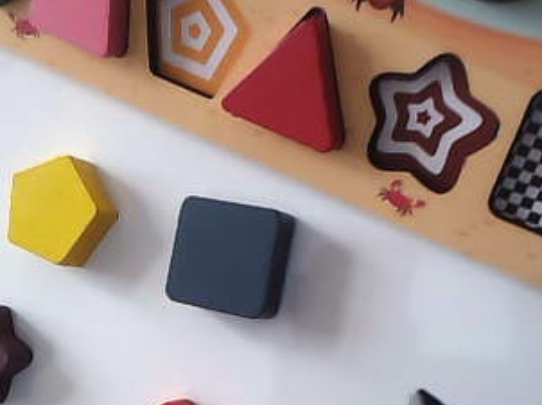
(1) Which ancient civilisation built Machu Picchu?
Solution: The Inca
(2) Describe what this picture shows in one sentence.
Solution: Colourful shape blocks lie on a white surface beside a wooden shape-sorting board with patterned slots.
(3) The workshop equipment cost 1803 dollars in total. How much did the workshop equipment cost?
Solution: The workshop equipment cost 1803 dollars.
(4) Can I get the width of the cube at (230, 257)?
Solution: 3.5 cm
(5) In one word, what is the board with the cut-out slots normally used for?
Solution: Play
